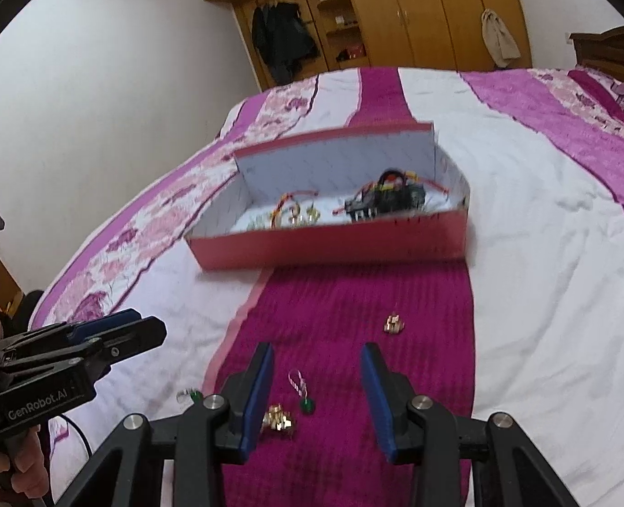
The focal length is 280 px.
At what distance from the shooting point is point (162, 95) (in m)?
1.712

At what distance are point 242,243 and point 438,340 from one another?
0.184 m

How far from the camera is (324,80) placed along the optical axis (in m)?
1.143

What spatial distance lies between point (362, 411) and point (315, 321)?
7.7cm

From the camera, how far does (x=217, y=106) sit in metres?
2.338

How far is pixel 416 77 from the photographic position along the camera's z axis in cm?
98.7

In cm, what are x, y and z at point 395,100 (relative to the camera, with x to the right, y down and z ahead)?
(30.9, -58.3, 90.5)

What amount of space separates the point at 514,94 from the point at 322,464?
3.980 feet

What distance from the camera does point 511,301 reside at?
6.42 inches

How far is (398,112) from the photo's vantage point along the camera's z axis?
721mm

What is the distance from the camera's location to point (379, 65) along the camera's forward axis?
2.089m

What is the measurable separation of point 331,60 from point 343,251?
10.393 feet

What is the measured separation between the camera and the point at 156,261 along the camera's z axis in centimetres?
35.3

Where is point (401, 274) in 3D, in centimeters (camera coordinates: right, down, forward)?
(7.2, 1.6, 21.8)

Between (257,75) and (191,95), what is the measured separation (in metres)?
1.252

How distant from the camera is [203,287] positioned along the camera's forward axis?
27.1 centimetres

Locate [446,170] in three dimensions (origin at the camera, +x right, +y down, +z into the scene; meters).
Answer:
(0.152, -0.098, 0.283)

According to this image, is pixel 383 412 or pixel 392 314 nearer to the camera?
pixel 383 412

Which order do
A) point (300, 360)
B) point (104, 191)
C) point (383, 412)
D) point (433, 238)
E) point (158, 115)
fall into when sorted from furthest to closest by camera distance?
point (158, 115) > point (104, 191) > point (433, 238) > point (300, 360) > point (383, 412)

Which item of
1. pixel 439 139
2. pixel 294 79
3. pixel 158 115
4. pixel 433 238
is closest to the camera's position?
pixel 433 238

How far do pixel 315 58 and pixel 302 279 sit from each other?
10.636 ft

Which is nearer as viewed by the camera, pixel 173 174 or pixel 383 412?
pixel 383 412

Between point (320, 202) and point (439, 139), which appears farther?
point (439, 139)
